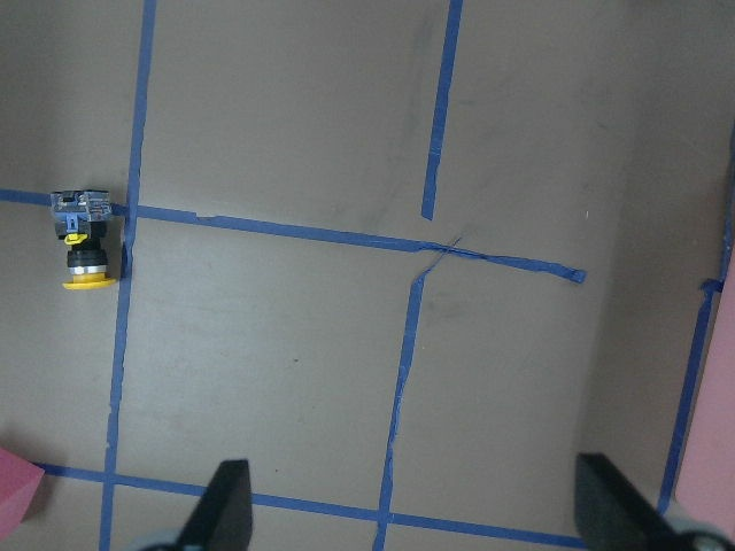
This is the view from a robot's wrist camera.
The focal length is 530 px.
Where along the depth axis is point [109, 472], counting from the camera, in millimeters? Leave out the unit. 464
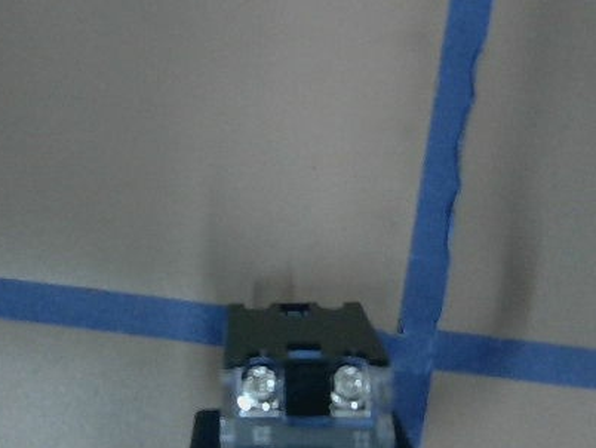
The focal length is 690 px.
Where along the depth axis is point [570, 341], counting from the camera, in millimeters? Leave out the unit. 169
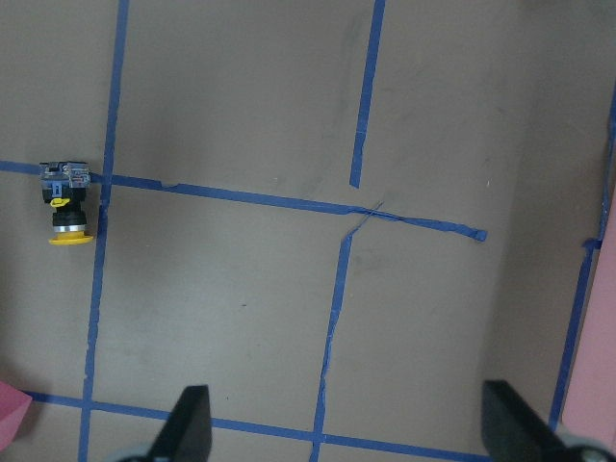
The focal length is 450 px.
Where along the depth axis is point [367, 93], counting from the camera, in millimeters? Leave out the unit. 429
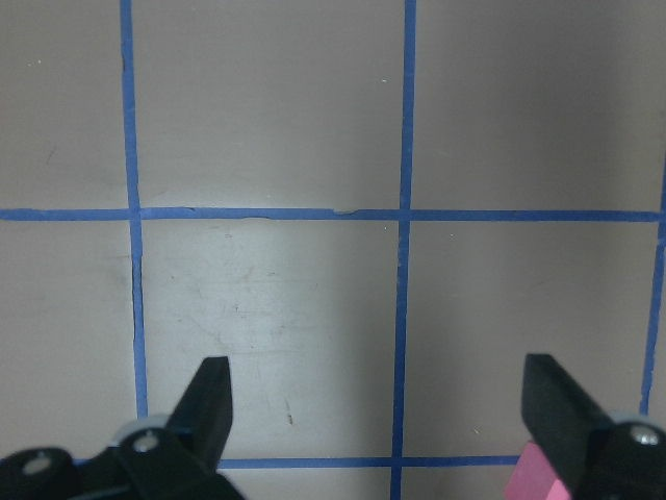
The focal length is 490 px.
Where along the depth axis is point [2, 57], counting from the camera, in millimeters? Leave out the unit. 403
